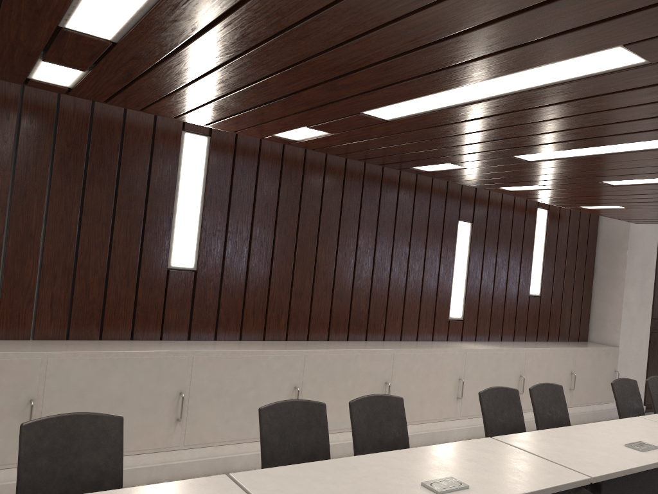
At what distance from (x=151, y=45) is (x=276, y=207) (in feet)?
8.28

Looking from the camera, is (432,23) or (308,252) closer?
(432,23)

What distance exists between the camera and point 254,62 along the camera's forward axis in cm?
250

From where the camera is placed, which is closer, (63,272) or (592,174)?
(63,272)

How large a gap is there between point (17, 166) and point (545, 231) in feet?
18.7

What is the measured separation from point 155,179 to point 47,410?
1739 millimetres

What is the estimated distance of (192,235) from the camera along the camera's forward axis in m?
4.44

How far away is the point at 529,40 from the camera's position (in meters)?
1.98

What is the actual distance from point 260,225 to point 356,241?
1031 mm

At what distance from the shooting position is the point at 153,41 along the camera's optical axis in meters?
2.37

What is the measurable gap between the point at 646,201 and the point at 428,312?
2290 mm

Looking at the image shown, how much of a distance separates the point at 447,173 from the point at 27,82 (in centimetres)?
318

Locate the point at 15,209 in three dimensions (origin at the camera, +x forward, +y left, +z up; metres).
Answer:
(3.75, 2.06, 0.25)

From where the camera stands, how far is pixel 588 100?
2.55 metres

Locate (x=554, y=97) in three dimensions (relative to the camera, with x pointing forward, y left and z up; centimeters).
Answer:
(256, -102, 67)

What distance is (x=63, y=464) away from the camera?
2169mm

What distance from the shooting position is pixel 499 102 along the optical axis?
8.94 feet

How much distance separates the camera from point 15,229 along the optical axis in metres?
3.75

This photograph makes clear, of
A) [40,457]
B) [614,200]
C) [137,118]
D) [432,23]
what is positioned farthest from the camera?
[614,200]

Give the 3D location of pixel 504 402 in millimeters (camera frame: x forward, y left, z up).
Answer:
(3630, -1116, -987)

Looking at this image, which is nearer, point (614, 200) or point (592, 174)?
point (592, 174)

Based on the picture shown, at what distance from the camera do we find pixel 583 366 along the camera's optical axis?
677 centimetres

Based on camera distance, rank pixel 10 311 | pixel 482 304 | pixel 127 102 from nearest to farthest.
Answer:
1. pixel 127 102
2. pixel 10 311
3. pixel 482 304
